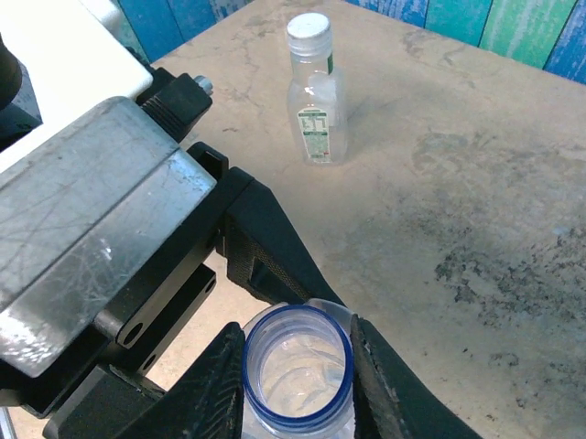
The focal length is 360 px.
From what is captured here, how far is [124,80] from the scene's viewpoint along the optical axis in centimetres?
6.6

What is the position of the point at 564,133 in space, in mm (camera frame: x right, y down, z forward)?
(308, -96, 403)

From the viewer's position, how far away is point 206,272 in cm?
16.1

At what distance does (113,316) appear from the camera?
102 millimetres

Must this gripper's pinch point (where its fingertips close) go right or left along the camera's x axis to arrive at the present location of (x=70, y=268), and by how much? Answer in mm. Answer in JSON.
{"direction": "left", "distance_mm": 33}

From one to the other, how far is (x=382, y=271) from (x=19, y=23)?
12.86 inches

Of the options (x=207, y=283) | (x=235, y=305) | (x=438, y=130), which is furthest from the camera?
(x=438, y=130)

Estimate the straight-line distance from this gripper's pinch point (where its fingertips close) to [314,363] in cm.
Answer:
1.2

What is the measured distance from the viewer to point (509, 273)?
0.328 metres

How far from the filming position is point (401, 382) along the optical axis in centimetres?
6.2

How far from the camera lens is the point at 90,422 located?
0.092m

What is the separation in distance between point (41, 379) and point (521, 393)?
0.318 metres

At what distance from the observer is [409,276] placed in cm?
34.2

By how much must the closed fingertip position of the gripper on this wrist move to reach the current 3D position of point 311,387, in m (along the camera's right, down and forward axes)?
(0.004, 0.016, 0.006)

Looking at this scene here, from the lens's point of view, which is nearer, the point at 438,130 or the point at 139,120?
the point at 139,120

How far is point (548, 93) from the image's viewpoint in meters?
0.439

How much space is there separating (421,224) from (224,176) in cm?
28.6

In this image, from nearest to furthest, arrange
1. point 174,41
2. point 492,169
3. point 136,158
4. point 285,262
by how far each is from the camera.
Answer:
point 136,158 < point 285,262 < point 492,169 < point 174,41

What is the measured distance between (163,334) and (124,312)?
0.046 meters

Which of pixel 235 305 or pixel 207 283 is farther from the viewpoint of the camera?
pixel 235 305

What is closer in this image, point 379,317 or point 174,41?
point 379,317

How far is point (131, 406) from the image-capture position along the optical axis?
0.317 ft

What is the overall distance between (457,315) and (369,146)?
220 mm

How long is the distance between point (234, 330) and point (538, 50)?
570mm

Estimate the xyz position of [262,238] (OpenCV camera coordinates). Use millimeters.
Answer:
(-11, 7, 127)

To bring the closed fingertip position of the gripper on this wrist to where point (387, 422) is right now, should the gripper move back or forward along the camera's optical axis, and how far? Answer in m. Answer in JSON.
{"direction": "back", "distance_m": 0.037}

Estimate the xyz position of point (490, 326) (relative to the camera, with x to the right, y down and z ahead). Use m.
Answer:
(0.170, 0.094, 0.306)
